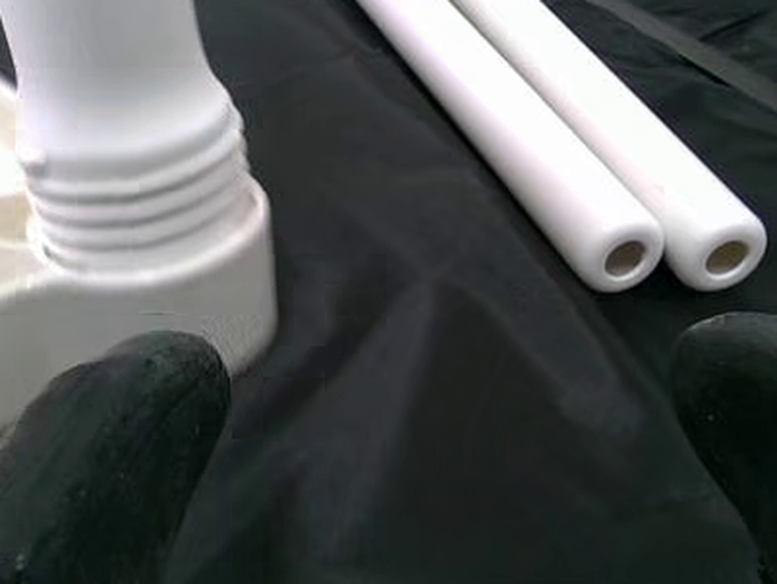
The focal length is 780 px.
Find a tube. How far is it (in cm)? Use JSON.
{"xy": [607, 236], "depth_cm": 20.5}
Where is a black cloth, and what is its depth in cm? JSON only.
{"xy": [460, 534], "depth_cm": 15.4}
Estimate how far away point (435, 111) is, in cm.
29.9
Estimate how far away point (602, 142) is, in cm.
24.7
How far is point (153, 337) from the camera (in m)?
0.09
